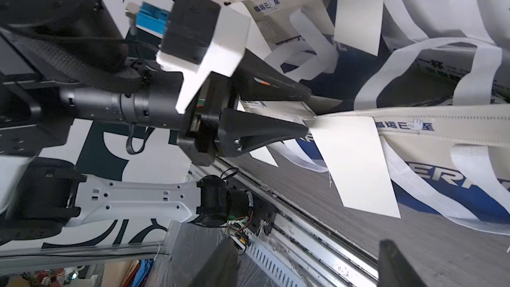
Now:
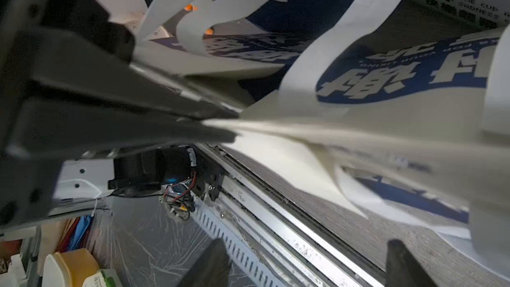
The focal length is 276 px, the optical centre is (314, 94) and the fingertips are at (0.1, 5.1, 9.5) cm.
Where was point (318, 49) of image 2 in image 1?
[373, 82]
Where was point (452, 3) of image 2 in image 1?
[443, 70]
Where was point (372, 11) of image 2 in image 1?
[399, 65]
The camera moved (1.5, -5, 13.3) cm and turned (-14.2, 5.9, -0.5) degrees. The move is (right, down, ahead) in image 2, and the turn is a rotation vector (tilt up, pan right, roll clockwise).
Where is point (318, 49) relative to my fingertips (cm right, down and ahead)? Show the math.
Match in image 1: (373, 82)
Lens distortion: small, but non-square pixels can throw off triangulation
Depth ≈ 14.9 cm
Right of the camera = (x - centre x) * depth / focal length = (318 - 314) * 14.9 / 276 = 0.2 cm
Down from the camera = (y - centre y) * depth / focal length = (49 - 94) * 14.9 / 276 = -2.4 cm
From the fingertips = (right, down, depth) - fingertips = (0.2, -2.4, 14.9) - (0.1, 5.1, 9.5) = (0.1, -7.5, 5.4) cm
If I closed now, would that point be between the fingertips? no
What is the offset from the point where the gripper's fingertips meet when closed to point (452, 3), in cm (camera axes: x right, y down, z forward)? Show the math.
Match in image 1: (443, 70)
Lens distortion: small
Corrected for the turn = (443, 70) rotated by (14.2, -5.9, 0.5) degrees = (416, 2)
Parallax in x = 416 - 452 = -36 px
Pixels from centre = 416 - 314 = 102 px
Depth = (focal length * move right - pixels from centre * move ahead) / parallax = (276 * 1.5 - 102 * 13.3) / (-36) = (414 - 1356.6) / (-36) = -942.6 / (-36) = 26.2 cm
Right of the camera ≈ 13.1 cm
Down from the camera ≈ -8.1 cm
From the fingertips = (right, down, depth) - fingertips = (13.1, -8.1, 26.2) - (0.1, 5.1, 9.5) = (13.0, -13.2, 16.7) cm
If I closed now, would that point be between the fingertips? no
